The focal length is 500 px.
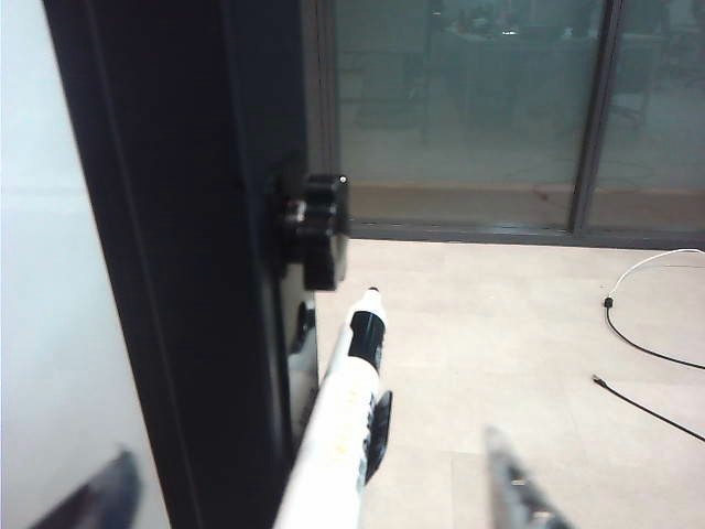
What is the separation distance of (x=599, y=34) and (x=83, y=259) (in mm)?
2161

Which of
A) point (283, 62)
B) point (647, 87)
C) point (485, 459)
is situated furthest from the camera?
point (647, 87)

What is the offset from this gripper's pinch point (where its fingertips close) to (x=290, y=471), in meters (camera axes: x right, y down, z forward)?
(-0.006, 0.008, 0.013)

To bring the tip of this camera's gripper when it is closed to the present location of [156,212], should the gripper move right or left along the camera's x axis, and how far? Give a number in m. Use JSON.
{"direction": "left", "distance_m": 0.024}

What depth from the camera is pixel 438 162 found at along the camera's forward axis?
7.031ft

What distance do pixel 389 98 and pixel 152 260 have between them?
207.5 centimetres

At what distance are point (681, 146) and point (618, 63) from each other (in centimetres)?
43.1

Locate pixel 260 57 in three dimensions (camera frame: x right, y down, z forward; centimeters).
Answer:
(-1.5, -3.2, 7.8)

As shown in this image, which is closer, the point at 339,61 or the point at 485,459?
the point at 485,459

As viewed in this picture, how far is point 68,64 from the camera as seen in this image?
0.078 metres

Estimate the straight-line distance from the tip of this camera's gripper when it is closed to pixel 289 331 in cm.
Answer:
2.4

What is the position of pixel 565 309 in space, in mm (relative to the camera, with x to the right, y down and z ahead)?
(722, 161, 1755)

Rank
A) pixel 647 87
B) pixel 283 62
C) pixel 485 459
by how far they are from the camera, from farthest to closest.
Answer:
pixel 647 87, pixel 485 459, pixel 283 62

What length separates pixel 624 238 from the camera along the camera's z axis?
218.0 cm

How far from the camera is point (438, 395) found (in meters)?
1.368

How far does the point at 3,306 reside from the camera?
11.2cm

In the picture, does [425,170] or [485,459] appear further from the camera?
[425,170]

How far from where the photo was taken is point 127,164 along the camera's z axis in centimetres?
7.9

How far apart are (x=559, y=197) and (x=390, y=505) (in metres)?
1.564

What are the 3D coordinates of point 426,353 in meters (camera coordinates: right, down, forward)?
(0.210, 0.278, 1.541)

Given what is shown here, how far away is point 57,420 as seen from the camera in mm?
125

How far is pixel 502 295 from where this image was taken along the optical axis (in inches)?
72.81

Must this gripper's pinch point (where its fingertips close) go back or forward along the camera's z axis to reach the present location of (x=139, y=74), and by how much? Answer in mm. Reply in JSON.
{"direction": "back", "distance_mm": 25}

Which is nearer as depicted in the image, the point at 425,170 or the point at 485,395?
the point at 485,395

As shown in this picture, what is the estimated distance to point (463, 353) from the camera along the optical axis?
1538 millimetres

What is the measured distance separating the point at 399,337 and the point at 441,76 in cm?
106.2

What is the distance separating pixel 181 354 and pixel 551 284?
1975mm
